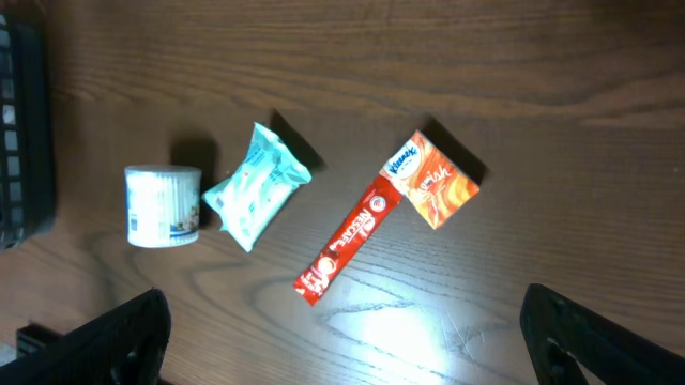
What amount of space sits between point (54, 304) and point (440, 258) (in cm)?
62.4

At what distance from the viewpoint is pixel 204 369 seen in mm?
449

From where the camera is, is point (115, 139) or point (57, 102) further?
point (57, 102)

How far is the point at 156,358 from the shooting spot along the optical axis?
3.52 inches

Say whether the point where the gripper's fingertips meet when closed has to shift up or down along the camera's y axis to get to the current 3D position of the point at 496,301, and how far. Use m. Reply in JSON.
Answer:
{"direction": "down", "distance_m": 0.064}

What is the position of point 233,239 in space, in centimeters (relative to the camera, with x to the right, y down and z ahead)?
(-12.6, 5.7, 41.5)

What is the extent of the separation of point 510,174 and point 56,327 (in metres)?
0.71

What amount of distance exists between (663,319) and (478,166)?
0.591 ft

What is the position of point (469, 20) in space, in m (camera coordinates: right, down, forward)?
(0.114, -0.150, 0.304)

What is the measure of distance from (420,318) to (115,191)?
441mm

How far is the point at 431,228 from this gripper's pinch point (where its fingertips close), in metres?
0.25

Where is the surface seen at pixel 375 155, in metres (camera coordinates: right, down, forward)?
(0.035, -0.035, 0.344)

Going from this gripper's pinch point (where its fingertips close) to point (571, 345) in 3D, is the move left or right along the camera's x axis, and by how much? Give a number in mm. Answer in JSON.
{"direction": "right", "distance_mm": 51}

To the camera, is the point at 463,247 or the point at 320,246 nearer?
the point at 463,247

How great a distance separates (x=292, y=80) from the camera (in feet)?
1.22

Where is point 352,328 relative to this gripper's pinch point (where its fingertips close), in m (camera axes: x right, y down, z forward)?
(0.014, 0.111, 0.272)

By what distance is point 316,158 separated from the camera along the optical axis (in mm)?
368

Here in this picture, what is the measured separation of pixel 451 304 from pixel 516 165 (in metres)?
0.14

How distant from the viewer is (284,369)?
403 mm

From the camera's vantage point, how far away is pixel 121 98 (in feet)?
1.54

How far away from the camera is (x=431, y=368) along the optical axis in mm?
338

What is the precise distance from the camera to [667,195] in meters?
0.26

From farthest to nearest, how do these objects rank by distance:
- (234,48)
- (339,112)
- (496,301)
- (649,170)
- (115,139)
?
(115,139)
(234,48)
(339,112)
(496,301)
(649,170)

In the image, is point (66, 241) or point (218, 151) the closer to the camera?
point (218, 151)

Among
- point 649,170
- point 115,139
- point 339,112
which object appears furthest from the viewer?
point 115,139

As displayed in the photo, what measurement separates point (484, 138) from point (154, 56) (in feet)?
1.34

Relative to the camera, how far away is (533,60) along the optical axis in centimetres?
28.7
